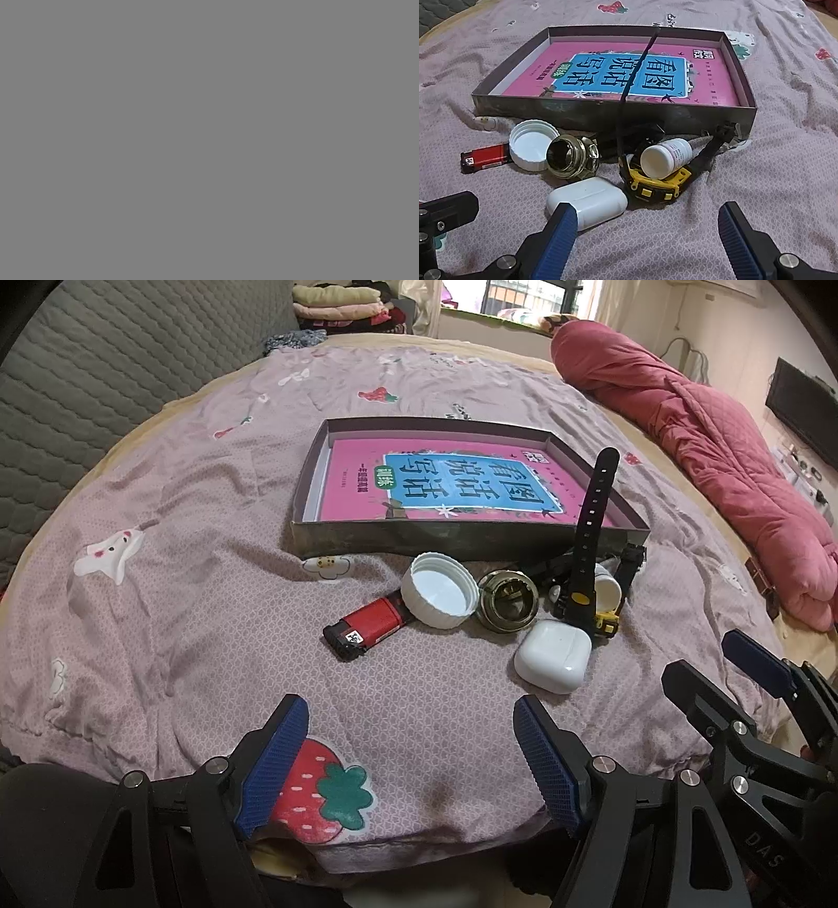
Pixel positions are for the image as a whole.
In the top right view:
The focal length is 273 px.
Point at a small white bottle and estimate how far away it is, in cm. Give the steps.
Pixel: (666, 157)
Edge pixels: (659, 143), (673, 172)
Size in pixels = sqrt((673 - 659)^2 + (172 - 143)^2) = 32 px
True size: about 2.5 cm
Depth = focal length * true size / size in pixels = 273 * 2.5 / 32 = 21.3 cm
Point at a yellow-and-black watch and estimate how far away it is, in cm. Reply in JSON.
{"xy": [653, 182], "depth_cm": 20.6}
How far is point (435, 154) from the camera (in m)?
0.22
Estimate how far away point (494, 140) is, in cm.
25.2
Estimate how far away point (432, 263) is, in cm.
7.4
